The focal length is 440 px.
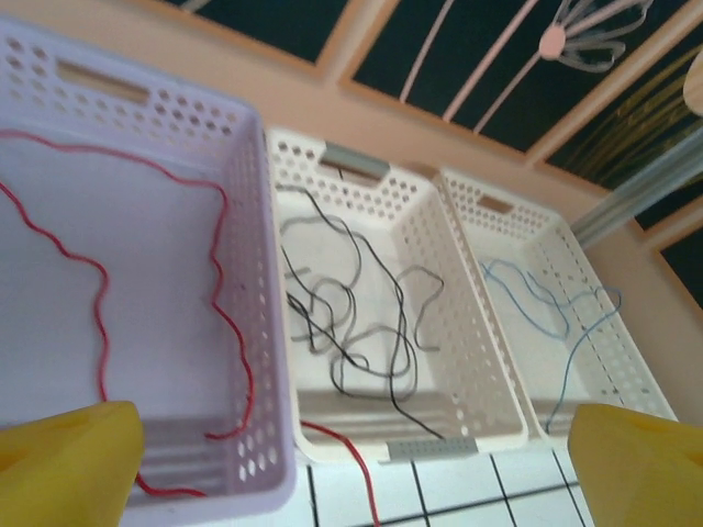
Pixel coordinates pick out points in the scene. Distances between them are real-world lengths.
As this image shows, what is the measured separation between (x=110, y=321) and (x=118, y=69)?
0.204 metres

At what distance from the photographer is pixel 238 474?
0.924ft

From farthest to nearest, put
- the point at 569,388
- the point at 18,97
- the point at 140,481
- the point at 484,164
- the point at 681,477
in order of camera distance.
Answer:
the point at 484,164 > the point at 569,388 > the point at 18,97 > the point at 140,481 > the point at 681,477

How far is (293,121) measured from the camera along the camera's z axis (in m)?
0.501

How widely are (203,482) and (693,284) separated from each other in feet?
2.515

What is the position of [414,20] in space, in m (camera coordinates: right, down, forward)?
(0.065, -0.246, 0.432)

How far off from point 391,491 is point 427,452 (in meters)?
0.085

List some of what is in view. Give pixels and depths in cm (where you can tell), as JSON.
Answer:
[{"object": "purple basket", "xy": [267, 329], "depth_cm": 29.0}, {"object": "red cable", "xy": [101, 329]}]

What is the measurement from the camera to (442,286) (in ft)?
1.495

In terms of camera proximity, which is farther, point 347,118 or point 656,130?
point 656,130

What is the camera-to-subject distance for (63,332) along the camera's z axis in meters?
0.288

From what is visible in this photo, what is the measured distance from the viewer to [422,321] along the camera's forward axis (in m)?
0.467

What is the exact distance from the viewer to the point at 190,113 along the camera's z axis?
1.279 ft

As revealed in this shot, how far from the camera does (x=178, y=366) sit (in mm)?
315

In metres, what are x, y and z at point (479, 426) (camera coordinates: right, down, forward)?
(0.115, 0.142, 0.382)

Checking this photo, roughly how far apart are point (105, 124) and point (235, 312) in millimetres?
206

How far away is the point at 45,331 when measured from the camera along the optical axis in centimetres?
28.3

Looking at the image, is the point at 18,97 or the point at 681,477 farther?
the point at 18,97
